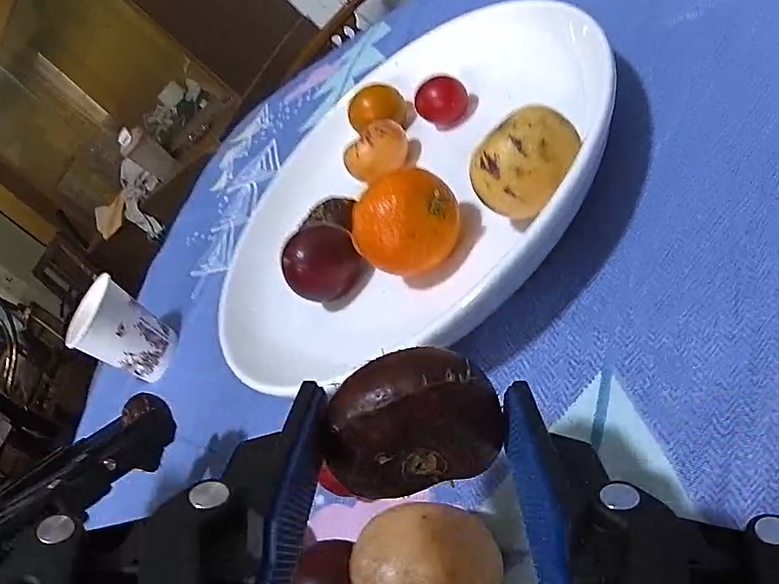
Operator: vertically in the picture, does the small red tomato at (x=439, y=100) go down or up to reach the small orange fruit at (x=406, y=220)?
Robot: Down
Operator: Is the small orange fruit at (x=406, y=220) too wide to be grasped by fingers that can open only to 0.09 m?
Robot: Nope
